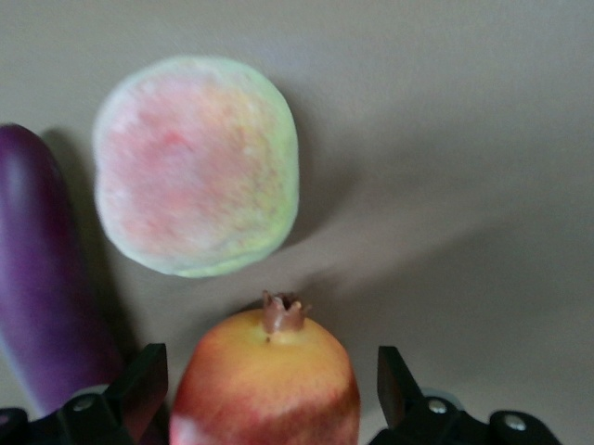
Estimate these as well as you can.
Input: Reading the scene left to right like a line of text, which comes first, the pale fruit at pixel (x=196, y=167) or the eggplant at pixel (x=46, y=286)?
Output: the eggplant
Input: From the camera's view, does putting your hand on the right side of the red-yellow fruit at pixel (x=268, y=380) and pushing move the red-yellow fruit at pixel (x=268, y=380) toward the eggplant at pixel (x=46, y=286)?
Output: yes
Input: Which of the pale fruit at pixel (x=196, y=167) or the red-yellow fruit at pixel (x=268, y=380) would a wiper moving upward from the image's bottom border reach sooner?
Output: the red-yellow fruit
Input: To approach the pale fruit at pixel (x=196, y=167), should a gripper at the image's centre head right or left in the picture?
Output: left
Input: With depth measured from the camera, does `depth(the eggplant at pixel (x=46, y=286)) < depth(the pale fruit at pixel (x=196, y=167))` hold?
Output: no
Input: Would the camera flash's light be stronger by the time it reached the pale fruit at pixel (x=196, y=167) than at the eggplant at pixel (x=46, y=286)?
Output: yes
